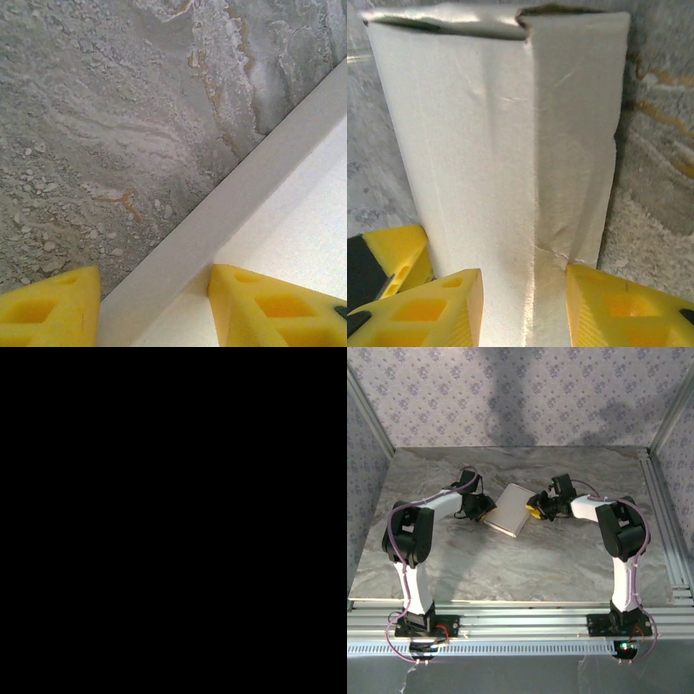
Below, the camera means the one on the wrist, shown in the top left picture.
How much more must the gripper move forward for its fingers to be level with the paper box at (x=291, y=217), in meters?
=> 0.017 m
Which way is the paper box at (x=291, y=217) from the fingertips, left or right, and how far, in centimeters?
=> 5.0 cm right
